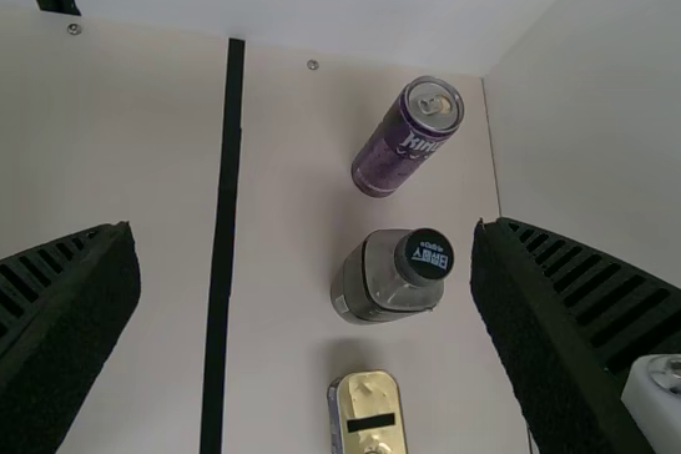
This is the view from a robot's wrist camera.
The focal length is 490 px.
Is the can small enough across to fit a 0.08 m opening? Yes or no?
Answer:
yes
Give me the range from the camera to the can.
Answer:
0.419 m
